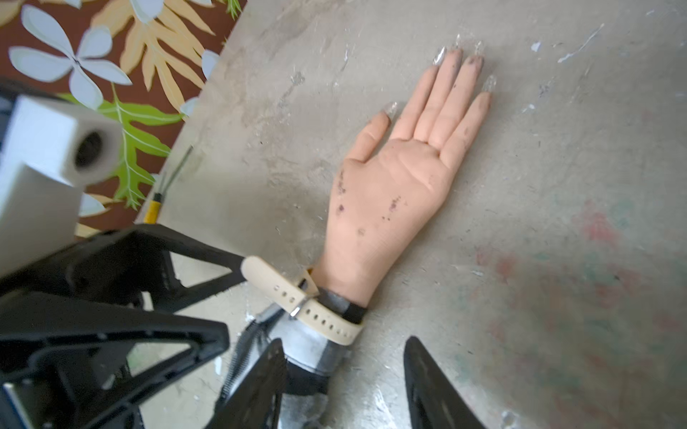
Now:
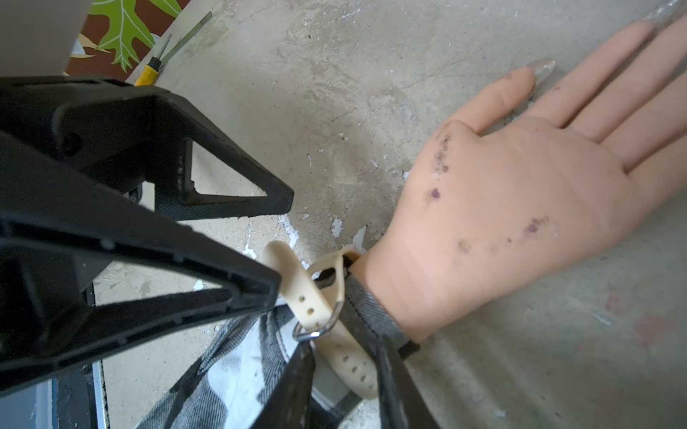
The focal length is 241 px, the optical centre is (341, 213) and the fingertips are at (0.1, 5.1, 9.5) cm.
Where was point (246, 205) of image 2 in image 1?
[218, 283]
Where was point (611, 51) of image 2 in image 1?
[421, 87]
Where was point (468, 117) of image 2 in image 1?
[354, 154]
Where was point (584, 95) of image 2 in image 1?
[415, 117]
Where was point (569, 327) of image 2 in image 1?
[461, 286]
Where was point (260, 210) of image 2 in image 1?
[229, 282]
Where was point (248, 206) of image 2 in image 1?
[219, 283]
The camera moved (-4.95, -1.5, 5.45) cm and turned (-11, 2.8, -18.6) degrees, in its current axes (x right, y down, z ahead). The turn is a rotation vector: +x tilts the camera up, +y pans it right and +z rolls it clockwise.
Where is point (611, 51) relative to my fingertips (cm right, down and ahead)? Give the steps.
In image 1: (421, 87)
Lens distortion: small
Without the rotation = (421, 87) rotated by (11, -2.8, 18.6) degrees = (464, 60)
Parallax in x = 464 − 611 = -147 px
Pixels from centre = 464 − 341 = 123 px
Depth = (focal length × move right − pixels from centre × move ahead) ÷ parallax = (241 × (-4.95) − 123 × 5.45) ÷ (-147) = (-1192.95 − 670.35) ÷ (-147) = -1863.3 ÷ (-147) = 12.7 cm
Right of the camera ≈ 14.3 cm
Down from the camera ≈ -8.0 cm
From the fingertips = (right, down, depth) − fingertips = (14.3, -8.0, 12.7) − (0.1, 5.1, 9.5) = (14.2, -13.1, 3.2) cm
Would closing now pinch that exact spot? no
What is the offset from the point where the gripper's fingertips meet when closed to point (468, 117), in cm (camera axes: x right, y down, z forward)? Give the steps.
In image 1: (354, 154)
Lens distortion: small
Without the rotation = (354, 154) rotated by (11, -2.8, 18.6) degrees = (370, 109)
Parallax in x = 370 − 468 = -98 px
Pixels from centre = 370 − 341 = 29 px
Depth = (focal length × move right − pixels from centre × move ahead) ÷ parallax = (241 × (-4.95) − 29 × 5.45) ÷ (-98) = (-1192.95 − 158.05) ÷ (-98) = -1351 ÷ (-98) = 13.8 cm
Right of the camera ≈ 7.3 cm
Down from the camera ≈ -5.1 cm
From the fingertips = (right, down, depth) − fingertips = (7.3, -5.1, 13.8) − (0.1, 5.1, 9.5) = (7.2, -10.2, 4.3) cm
Would closing now pinch that exact spot? no
